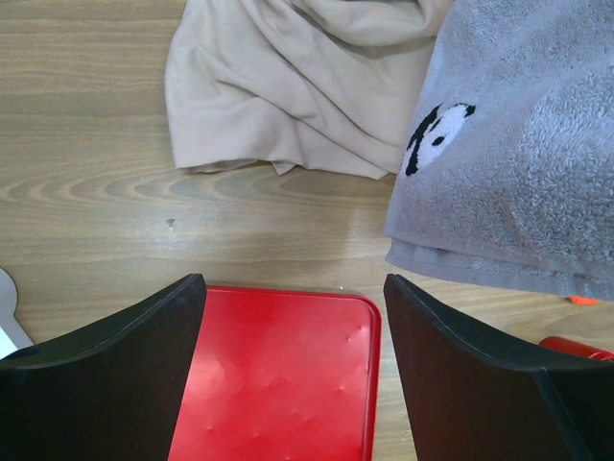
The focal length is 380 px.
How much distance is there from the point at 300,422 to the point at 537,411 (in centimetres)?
30.4

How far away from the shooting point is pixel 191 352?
13.3cm

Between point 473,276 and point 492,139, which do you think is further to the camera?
point 473,276

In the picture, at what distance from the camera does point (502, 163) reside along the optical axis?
12.1 centimetres

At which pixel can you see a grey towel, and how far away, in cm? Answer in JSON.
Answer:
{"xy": [518, 144], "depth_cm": 11.6}

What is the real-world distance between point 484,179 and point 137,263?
27.2cm

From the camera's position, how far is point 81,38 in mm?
302

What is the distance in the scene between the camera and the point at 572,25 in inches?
5.53

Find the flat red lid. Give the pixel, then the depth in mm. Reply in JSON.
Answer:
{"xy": [278, 384], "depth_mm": 320}

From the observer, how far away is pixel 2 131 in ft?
0.96

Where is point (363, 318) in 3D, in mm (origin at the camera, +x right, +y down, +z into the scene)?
(47, 74, 332)

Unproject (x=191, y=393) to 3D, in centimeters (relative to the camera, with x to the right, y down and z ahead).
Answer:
(-9.8, 13.1, 30.9)

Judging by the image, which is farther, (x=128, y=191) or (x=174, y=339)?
(x=128, y=191)

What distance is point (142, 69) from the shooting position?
30.9 centimetres

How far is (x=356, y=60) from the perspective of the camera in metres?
0.31

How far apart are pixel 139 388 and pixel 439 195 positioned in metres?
0.13

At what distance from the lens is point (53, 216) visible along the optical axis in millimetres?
297

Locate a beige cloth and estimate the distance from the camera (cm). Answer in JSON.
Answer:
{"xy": [288, 86], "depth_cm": 30.2}

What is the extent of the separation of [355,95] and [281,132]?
0.233 feet

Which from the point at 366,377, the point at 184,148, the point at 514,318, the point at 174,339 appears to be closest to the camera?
the point at 174,339
